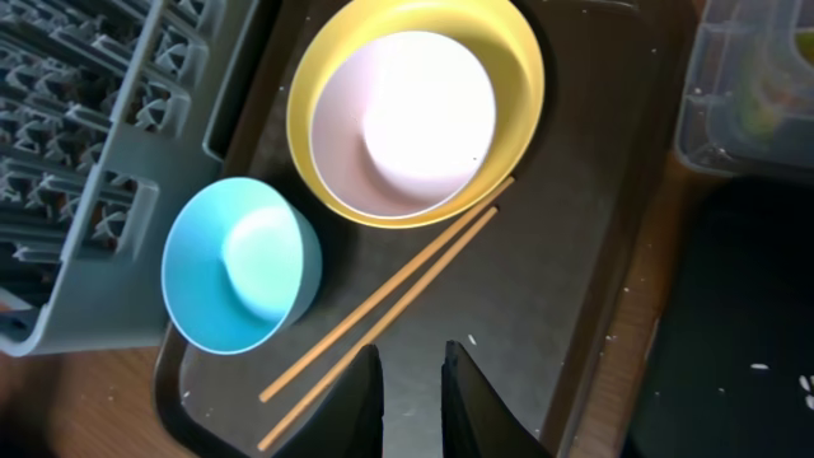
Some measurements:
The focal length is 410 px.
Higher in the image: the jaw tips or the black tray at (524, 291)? the black tray at (524, 291)
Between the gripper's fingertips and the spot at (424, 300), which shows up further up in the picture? the spot at (424, 300)
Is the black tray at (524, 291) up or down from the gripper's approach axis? down
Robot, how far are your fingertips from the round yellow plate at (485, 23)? roughly 266 millimeters
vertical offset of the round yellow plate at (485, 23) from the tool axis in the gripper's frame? up 81 millimeters
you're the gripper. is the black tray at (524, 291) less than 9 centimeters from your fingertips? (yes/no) no
